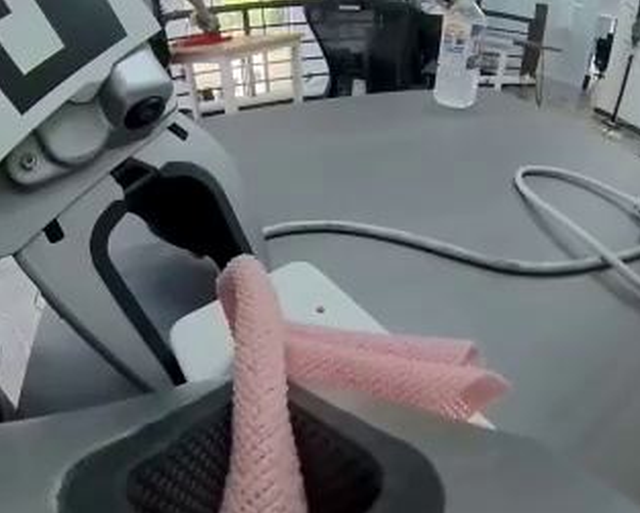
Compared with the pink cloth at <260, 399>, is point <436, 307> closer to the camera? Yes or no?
no
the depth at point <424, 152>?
35.2 centimeters
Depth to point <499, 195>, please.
28.7 centimeters
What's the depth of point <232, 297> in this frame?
11.6 centimeters
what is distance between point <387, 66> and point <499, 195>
121.3 centimeters
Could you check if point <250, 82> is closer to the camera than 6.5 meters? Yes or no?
yes
